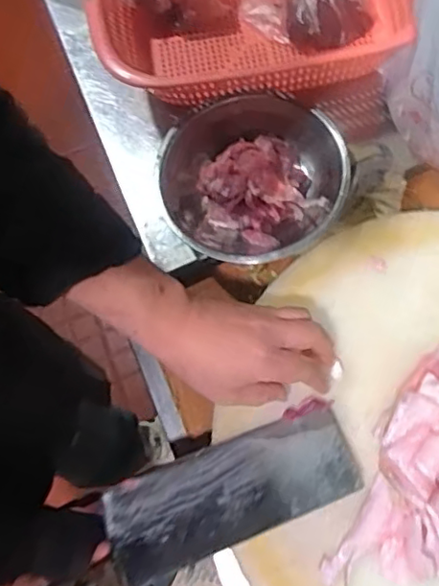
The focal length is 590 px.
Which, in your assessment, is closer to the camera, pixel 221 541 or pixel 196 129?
pixel 221 541

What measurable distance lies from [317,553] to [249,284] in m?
0.256

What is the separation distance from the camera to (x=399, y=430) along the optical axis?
49.1cm

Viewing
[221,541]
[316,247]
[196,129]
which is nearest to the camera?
[221,541]

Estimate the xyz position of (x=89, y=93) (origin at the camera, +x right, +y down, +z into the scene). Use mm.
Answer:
(-141, -230, 686)

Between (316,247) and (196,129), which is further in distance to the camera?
(196,129)

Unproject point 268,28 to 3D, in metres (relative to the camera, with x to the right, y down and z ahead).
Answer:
(0.060, -0.312, 0.663)

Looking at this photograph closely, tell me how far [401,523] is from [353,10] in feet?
1.732

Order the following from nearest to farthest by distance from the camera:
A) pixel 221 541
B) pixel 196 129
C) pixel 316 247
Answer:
1. pixel 221 541
2. pixel 316 247
3. pixel 196 129

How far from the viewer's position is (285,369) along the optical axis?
19.33 inches

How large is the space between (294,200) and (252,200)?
0.052 m

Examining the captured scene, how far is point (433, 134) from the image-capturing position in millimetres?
513

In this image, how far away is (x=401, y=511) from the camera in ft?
1.614

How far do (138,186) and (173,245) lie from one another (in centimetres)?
8.3

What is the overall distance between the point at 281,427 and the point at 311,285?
13.5 cm

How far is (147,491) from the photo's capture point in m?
0.534

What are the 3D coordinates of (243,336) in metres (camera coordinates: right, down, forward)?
(0.023, 0.031, 0.479)

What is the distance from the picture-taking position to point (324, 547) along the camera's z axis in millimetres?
515

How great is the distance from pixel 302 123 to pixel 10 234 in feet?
1.120

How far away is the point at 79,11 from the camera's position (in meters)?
0.720

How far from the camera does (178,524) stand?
1.685 feet

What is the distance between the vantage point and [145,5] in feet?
2.163
